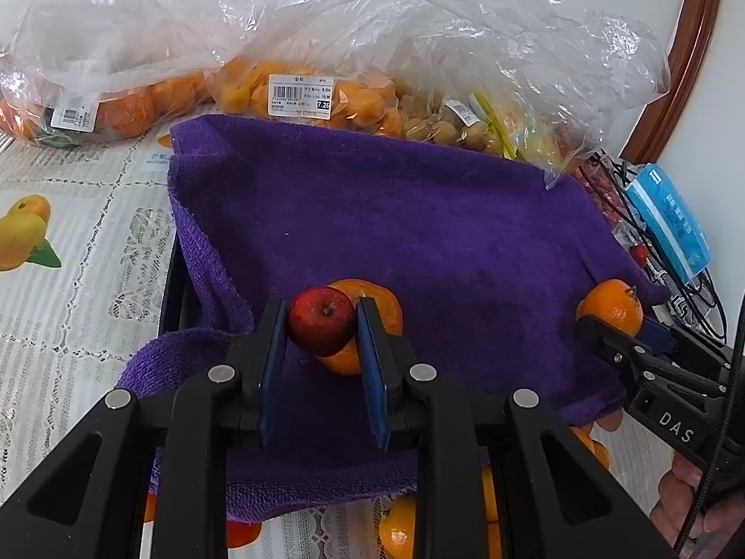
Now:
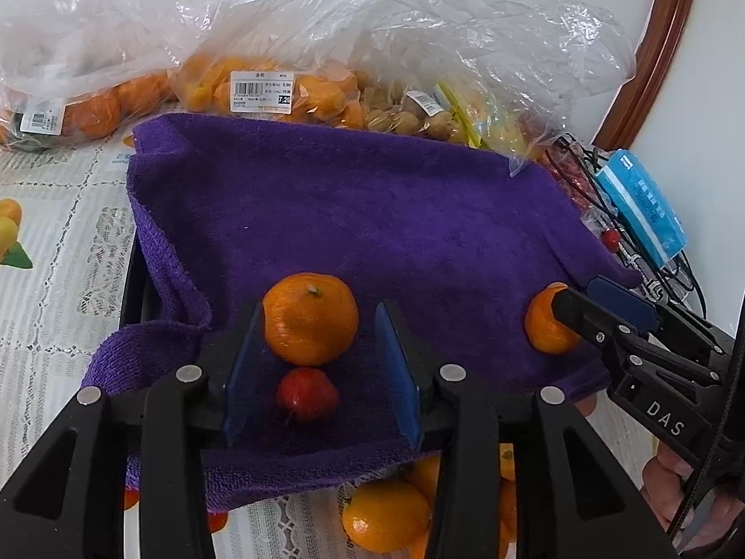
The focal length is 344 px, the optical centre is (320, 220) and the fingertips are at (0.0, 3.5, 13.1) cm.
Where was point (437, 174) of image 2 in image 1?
[475, 185]
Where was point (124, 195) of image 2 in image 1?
[161, 196]
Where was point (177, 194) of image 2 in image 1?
[217, 198]
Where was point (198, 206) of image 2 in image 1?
[238, 211]
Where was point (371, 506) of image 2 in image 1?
[411, 517]
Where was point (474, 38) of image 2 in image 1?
[514, 49]
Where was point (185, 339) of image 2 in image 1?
[226, 347]
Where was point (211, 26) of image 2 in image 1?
[256, 27]
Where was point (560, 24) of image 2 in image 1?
[602, 38]
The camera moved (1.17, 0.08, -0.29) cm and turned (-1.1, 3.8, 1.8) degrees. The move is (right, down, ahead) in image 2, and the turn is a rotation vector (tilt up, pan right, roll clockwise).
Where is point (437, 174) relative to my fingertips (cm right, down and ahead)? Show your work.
Same point in image 1: (475, 185)
Lens distortion: too large to triangulate
Depth ≈ 27.2 cm
Right of the camera ≈ 9.8 cm
Down from the camera ≈ -3.8 cm
Offset = (right, down, depth) - fingertips = (9.8, -3.8, 27.2) - (0.0, 3.5, 13.1) = (9.8, -7.3, 14.1) cm
If I closed now, would that point be between the fingertips? no
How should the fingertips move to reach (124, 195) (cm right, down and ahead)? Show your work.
Same point in image 1: (161, 196)
Lens distortion: too large to triangulate
Depth ≈ 20.1 cm
Right of the camera ≈ -13.0 cm
Down from the camera ≈ -1.7 cm
Offset = (right, down, depth) - fingertips = (-13.0, -1.7, 20.1) - (0.0, 3.5, 13.1) = (-13.0, -5.2, 7.0) cm
If I closed now, would that point be between the fingertips? no
